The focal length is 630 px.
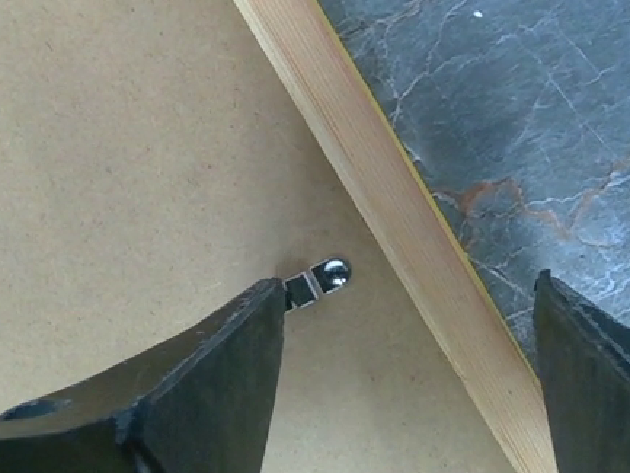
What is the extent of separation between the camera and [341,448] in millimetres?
164

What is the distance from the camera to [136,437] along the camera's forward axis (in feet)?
0.245

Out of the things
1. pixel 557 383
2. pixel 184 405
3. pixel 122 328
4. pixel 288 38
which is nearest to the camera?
pixel 184 405

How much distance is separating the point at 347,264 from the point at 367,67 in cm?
4.9

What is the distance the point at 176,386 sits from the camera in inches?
3.45

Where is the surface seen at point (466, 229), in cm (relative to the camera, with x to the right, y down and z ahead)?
(3.9, -0.2, 15.7)

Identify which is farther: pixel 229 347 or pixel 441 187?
pixel 441 187

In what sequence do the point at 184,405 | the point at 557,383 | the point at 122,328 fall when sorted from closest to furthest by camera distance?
the point at 184,405
the point at 557,383
the point at 122,328

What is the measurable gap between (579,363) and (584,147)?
0.222 ft

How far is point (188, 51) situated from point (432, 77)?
0.060 meters

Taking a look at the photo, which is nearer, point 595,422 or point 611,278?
point 595,422

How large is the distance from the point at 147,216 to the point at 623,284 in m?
0.122

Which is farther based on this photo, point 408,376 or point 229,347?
point 408,376

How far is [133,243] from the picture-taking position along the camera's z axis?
0.543ft

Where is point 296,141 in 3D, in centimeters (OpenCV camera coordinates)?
(-0.4, -2.3, 15.7)

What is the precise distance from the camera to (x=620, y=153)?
148 millimetres

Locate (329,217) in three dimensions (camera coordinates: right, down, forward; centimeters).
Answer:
(0.4, -0.5, 15.7)

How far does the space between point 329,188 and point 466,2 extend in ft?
0.186

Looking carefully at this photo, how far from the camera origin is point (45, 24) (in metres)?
0.163

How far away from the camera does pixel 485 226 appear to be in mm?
156

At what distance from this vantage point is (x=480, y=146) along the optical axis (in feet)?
0.504

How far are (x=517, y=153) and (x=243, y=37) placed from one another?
0.240ft

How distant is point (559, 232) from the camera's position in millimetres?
153
